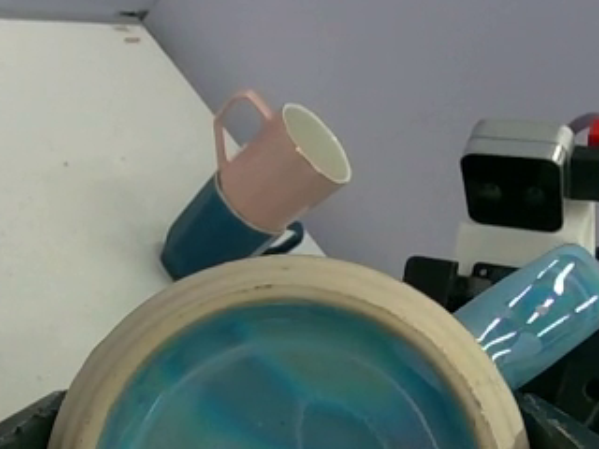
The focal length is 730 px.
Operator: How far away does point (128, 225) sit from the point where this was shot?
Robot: 713 millimetres
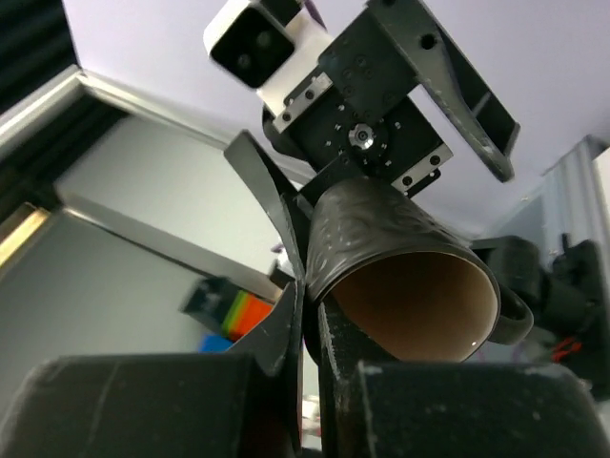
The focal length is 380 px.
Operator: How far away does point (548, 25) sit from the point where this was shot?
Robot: 473 millimetres
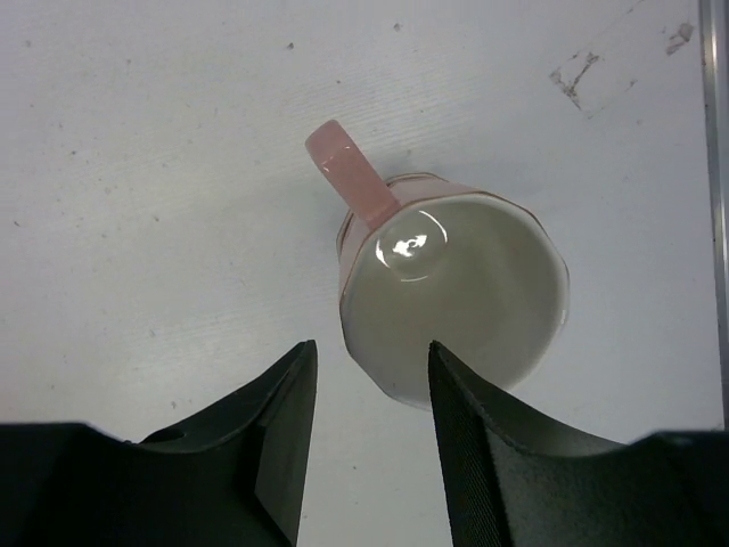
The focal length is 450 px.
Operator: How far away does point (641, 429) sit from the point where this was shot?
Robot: 393 millimetres
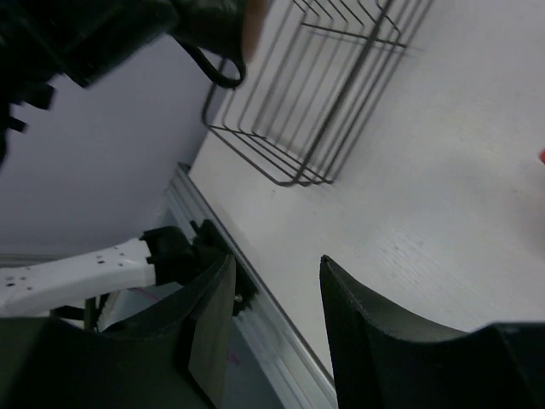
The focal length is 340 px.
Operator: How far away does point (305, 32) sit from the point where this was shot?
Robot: 556 millimetres
